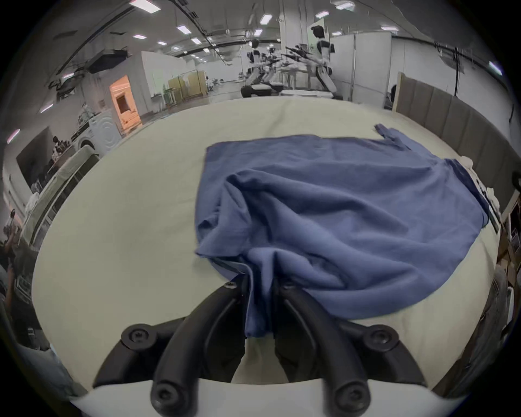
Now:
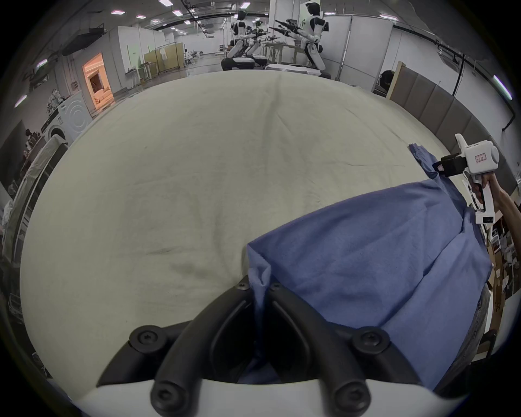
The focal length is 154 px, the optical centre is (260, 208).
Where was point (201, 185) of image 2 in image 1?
[217, 168]
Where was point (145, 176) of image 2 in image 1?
[179, 166]
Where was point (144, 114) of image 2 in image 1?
[176, 131]
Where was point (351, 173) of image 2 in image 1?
[326, 159]
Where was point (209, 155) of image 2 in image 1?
[224, 154]
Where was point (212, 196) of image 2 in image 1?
[223, 173]
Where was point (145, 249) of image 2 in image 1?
[175, 201]
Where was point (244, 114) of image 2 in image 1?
[252, 130]
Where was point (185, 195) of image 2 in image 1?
[207, 173]
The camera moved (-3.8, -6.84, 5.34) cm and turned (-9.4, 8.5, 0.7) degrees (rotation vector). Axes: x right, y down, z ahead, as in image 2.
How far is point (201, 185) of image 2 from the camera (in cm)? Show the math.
Match in image 1: (217, 168)
Lens distortion: small
Corrected for the turn = (217, 168) rotated by (9.4, -8.5, -0.7) degrees = (187, 137)
Disparity in y = 137 - 185 = -48 px
Pixels from centre = 137 - 208 = -71 px
Depth = (focal length * move down - pixels from centre * move ahead) / disparity = (154 * (-6.84) - (-71) * 5.34) / (-48) = (-1053.36 - (-379.14)) / (-48) = -674.22 / (-48) = 14.0 cm
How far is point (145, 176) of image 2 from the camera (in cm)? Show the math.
Match in image 1: (179, 166)
Lens distortion: too large to triangulate
Depth: about 14.2 cm
